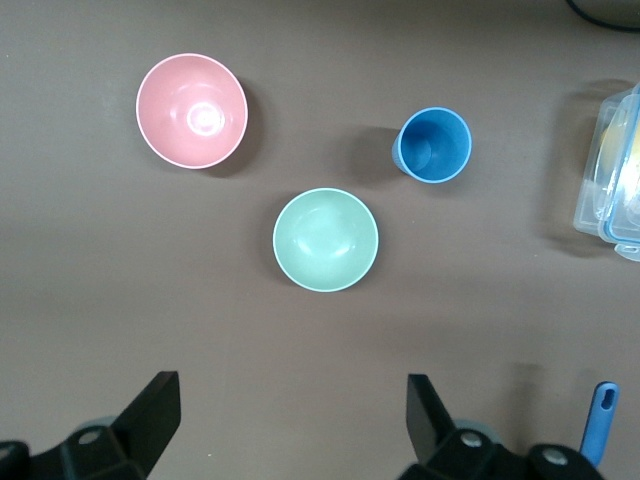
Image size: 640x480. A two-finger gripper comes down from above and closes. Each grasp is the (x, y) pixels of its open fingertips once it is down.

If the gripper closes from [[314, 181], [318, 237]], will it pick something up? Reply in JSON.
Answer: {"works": true}

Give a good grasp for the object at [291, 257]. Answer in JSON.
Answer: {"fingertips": [[269, 248], [319, 238]]}

